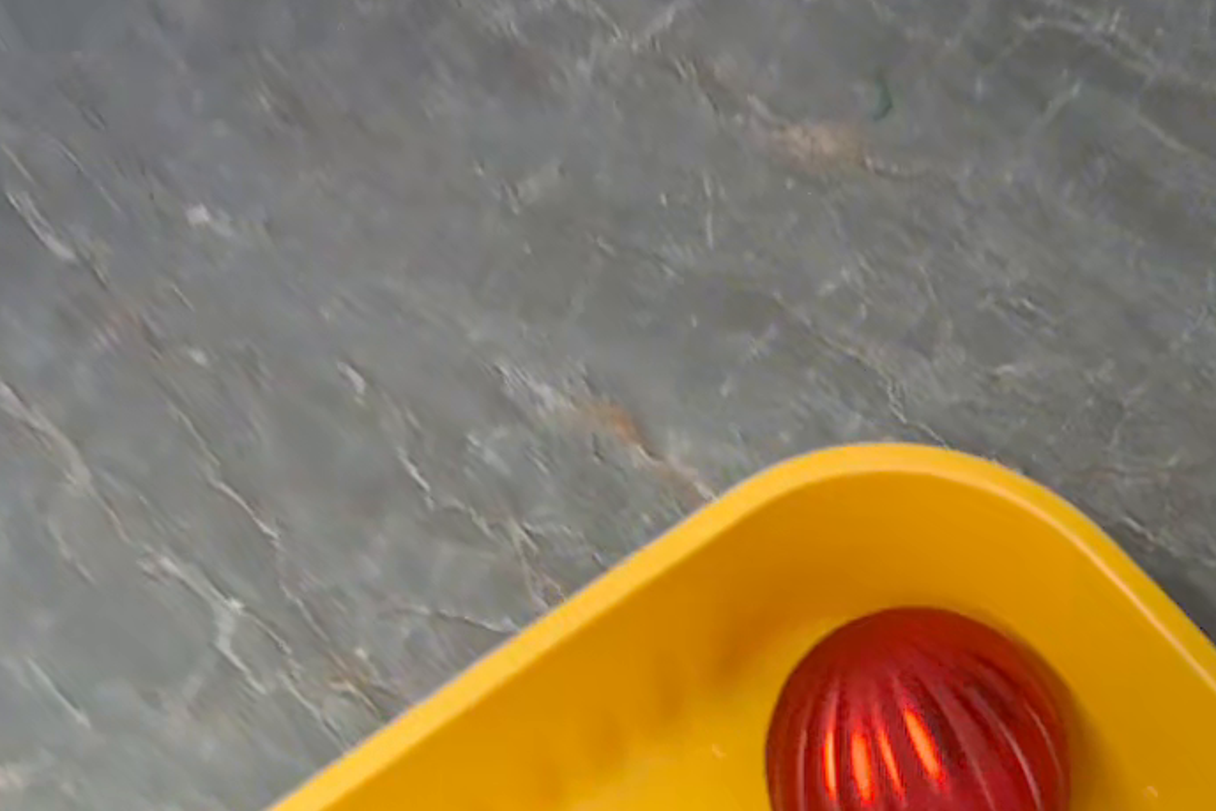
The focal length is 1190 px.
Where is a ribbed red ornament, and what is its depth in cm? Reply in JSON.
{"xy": [921, 723], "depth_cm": 21.0}
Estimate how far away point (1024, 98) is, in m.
0.330
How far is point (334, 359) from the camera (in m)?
0.308
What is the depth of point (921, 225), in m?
0.316
